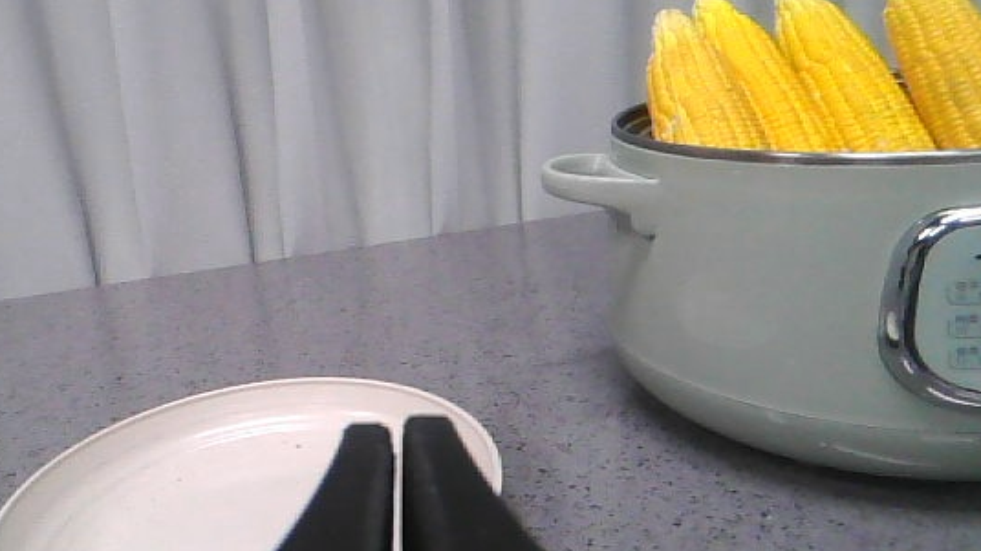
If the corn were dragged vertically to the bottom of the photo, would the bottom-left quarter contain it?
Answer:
no
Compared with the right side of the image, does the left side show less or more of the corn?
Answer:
less
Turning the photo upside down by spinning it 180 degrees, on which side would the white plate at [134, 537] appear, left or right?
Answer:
right
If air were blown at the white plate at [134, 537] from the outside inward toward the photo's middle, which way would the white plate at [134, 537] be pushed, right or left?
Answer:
right
